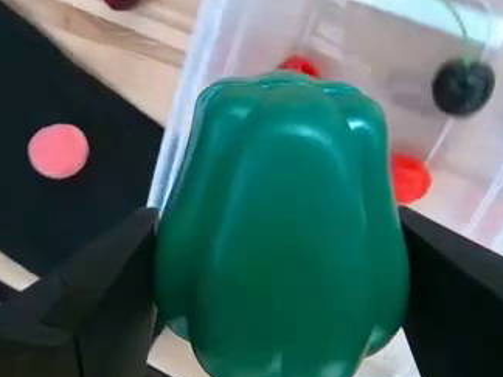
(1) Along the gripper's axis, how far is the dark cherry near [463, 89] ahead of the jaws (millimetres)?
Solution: 106 millimetres
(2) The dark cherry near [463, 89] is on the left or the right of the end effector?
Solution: right
